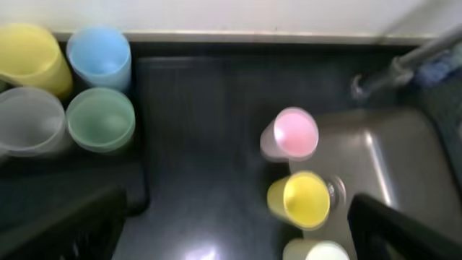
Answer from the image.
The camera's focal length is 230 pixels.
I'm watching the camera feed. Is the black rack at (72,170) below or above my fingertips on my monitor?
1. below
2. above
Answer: 2.
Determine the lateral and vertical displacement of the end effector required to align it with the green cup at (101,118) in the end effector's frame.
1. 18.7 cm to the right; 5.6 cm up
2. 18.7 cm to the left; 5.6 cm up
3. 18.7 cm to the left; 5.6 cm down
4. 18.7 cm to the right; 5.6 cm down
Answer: 3.
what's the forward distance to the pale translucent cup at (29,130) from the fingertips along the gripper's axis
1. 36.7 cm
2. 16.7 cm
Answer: 2.
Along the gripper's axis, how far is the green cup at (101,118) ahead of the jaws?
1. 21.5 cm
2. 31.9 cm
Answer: 1.
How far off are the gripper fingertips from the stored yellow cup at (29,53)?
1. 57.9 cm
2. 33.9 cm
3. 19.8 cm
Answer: 2.
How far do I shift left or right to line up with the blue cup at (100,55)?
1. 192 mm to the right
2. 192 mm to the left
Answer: 2.
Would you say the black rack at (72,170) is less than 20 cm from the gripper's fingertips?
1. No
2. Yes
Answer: 1.
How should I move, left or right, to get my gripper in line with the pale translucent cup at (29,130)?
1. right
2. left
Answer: 2.
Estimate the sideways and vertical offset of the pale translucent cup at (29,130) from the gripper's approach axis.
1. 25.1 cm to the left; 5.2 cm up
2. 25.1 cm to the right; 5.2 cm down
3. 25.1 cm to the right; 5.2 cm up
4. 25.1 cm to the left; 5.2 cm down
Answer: 4.
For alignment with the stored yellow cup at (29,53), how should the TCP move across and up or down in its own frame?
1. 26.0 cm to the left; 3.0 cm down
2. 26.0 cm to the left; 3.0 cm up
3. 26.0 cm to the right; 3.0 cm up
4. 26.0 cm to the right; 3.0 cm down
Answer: 2.
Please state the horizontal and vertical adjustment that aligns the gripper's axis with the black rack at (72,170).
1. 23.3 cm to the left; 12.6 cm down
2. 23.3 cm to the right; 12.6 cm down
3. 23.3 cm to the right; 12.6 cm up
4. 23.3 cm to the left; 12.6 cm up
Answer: 1.
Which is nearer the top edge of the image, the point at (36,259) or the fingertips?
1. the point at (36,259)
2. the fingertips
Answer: 2.
